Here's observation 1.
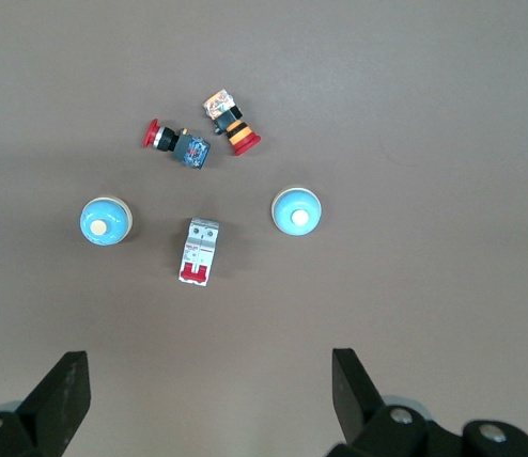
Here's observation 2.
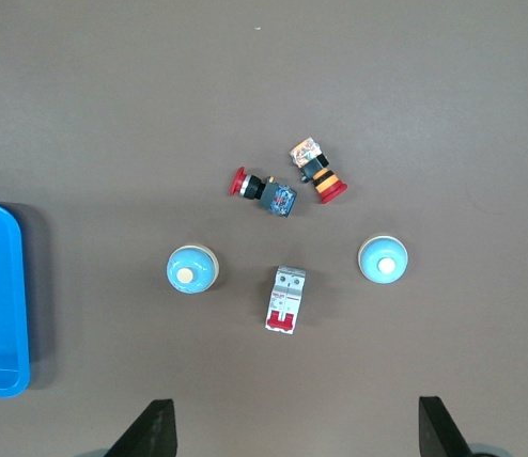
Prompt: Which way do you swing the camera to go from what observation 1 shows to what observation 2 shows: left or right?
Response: left

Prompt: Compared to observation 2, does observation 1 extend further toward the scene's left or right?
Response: right

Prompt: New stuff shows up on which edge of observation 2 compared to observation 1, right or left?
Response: left

